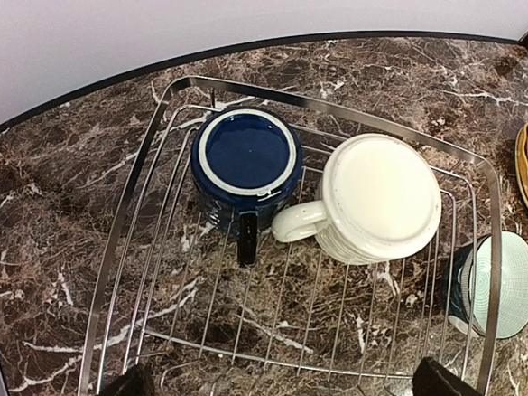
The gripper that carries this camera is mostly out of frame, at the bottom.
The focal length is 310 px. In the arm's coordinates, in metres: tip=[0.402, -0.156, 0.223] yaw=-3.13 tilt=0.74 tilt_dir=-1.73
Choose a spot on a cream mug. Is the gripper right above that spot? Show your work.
Cream mug: pixel (374, 212)
Going straight down, the gripper lands at: (252, 336)
Error right in the picture: about 0.081 m
Error up in the picture: about 0.092 m
Picture right, in the arm's axes = (cos(yaw), sin(yaw)) = (cos(-3.13), sin(-3.13)) = (-1.000, -0.012)
Picture up, in the arm's axes = (-sin(yaw), cos(yaw)) = (0.012, -1.000)
Move = error right * picture right + error up * picture up = 0.081 * (-1.000, -0.012) + 0.092 * (0.012, -1.000) = (-0.080, -0.093) m
Goal = tip + move = (0.402, -0.156) + (-0.080, -0.093) = (0.322, -0.249) m
Distance to move = sqrt((-0.080)^2 + (-0.093)^2) = 0.123 m
Lined up (within 0.02 m)? 0.123 >= 0.02, so no
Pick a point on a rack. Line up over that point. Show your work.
Rack: pixel (300, 343)
Going straight down, the gripper lands at: (252, 336)
Error right in the picture: about 0.048 m
Error up in the picture: about -0.008 m
Picture right, in the arm's axes = (cos(yaw), sin(yaw)) = (cos(-3.13), sin(-3.13)) = (-1.000, -0.012)
Picture up, in the arm's axes = (-sin(yaw), cos(yaw)) = (0.012, -1.000)
Move = error right * picture right + error up * picture up = 0.048 * (-1.000, -0.012) + (-0.008) * (0.012, -1.000) = (-0.048, 0.007) m
Goal = tip + move = (0.402, -0.156) + (-0.048, 0.007) = (0.354, -0.149) m
Distance to move = sqrt((-0.048)^2 + 0.007^2) = 0.049 m
Lined up already (within 0.02 m)? 0.049 >= 0.02, so no
